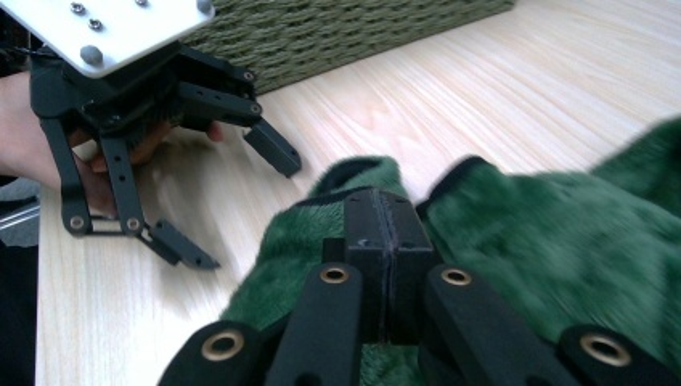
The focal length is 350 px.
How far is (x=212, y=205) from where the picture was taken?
23.8cm

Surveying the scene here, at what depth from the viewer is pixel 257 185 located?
0.244 m

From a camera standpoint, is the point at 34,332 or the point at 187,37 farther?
the point at 34,332

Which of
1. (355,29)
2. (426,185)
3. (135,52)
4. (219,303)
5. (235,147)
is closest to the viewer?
(135,52)

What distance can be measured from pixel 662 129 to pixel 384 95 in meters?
0.179

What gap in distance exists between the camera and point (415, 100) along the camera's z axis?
0.934 feet

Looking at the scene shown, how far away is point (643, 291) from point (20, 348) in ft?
1.282

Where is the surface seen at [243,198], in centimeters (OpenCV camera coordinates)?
(-6.6, 0.4, 23.8)

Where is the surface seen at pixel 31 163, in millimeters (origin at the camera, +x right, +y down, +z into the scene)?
(-168, -16, 189)

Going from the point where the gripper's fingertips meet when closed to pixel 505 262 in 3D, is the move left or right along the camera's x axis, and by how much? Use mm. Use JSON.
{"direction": "right", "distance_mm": 61}

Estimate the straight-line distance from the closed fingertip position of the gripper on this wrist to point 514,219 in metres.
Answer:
0.087

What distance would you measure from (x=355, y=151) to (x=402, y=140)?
0.036 meters

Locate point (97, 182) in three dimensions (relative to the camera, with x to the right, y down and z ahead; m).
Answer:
(-0.131, -0.006, 0.187)

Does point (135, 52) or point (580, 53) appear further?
point (580, 53)

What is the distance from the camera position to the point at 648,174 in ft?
0.629

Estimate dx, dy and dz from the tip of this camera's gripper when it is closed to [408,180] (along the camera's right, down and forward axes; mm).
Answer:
(37, -15, 122)

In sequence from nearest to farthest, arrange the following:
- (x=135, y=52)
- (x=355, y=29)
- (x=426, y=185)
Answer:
(x=135, y=52) → (x=426, y=185) → (x=355, y=29)

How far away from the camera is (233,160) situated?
10.30 inches

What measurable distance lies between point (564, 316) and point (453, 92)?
211 mm

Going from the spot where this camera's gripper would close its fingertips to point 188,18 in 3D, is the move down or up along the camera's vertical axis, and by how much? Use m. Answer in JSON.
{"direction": "up", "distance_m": 0.079}

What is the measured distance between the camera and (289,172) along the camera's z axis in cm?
23.7

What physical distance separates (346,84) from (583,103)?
7.42 inches

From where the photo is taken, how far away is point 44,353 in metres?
0.185

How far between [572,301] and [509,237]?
0.037 meters

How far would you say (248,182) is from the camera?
247 millimetres

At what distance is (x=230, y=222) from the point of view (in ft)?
0.744

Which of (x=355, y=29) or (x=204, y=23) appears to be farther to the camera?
(x=355, y=29)
